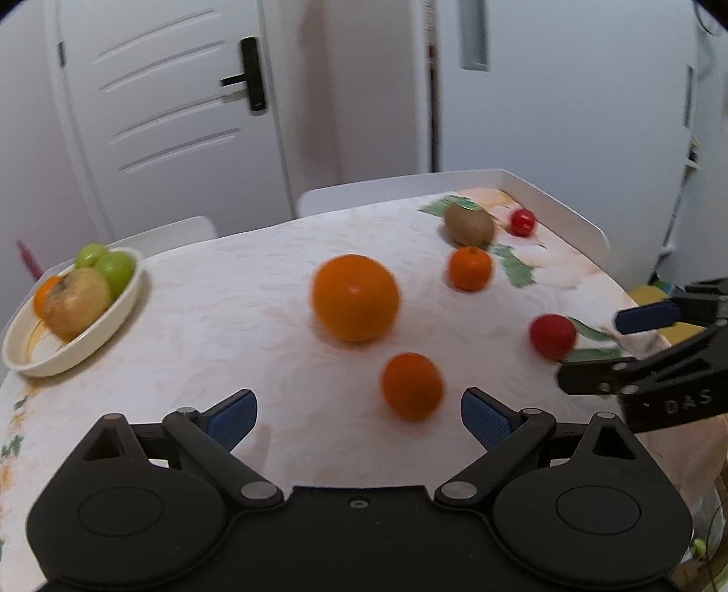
Find the distance between the mandarin at pixel (412, 386) and the camera. Answer in mm. If it isn't there, say "skip".
169
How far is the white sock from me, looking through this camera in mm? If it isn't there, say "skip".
skip
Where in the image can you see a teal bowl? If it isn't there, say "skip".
skip
Is the big orange less than 400 millimeters away from where the picture was taken? (Y/N)
If it isn't there, say "skip".
Y
i need the depth for the bowl
Answer in mm. If it isn't there, say "skip".
241
